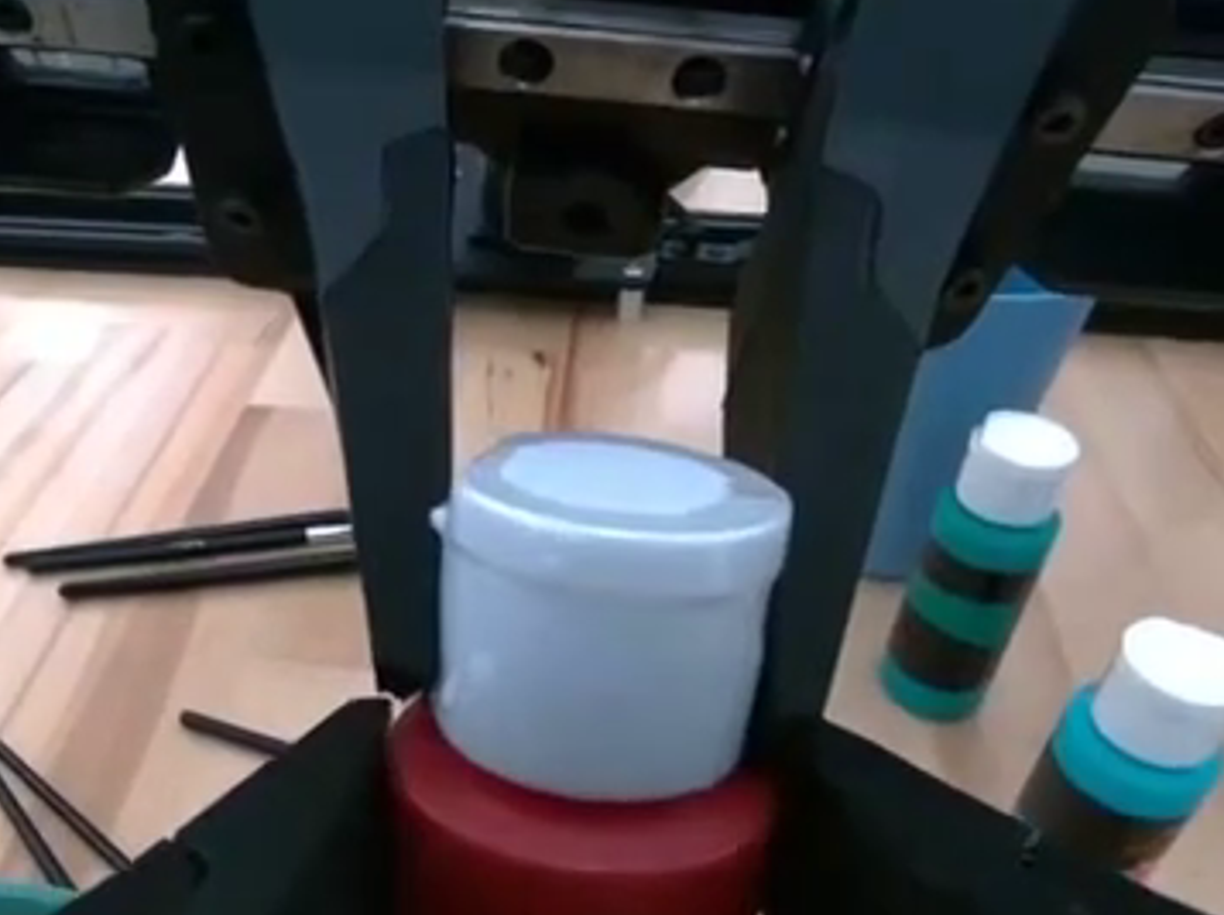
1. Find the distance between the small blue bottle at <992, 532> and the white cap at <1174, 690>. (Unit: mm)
82 mm or so.
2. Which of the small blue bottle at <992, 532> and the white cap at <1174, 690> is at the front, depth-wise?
I'd say the white cap.
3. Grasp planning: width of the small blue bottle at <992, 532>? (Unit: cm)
The small blue bottle at <992, 532>: about 3.1 cm.
